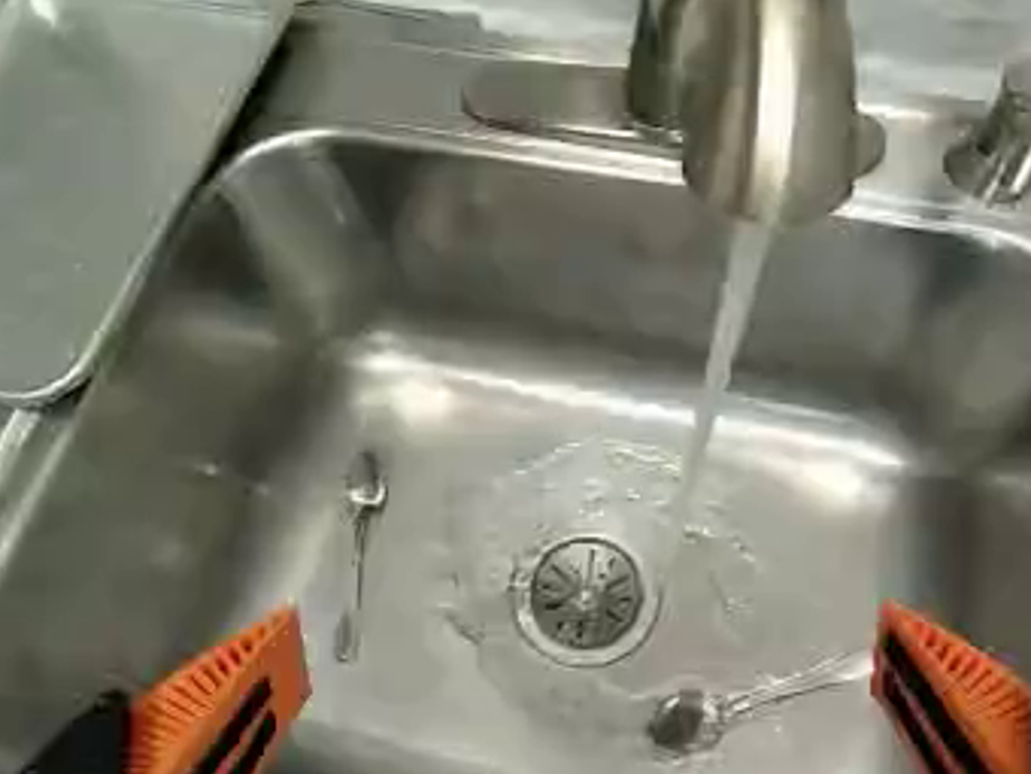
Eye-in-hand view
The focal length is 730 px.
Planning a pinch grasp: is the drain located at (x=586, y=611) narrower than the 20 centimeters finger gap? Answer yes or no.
Yes.
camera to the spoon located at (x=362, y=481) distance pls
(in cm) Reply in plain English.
Along the camera's viewing axis, the spoon located at (x=362, y=481) is 57.3 centimeters out.
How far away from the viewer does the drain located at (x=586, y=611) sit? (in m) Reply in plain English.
The drain located at (x=586, y=611) has a depth from the camera of 0.553 meters.
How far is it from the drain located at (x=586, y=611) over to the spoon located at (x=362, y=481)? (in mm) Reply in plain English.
The straight-line distance between the drain located at (x=586, y=611) and the spoon located at (x=362, y=481) is 204 millimeters.
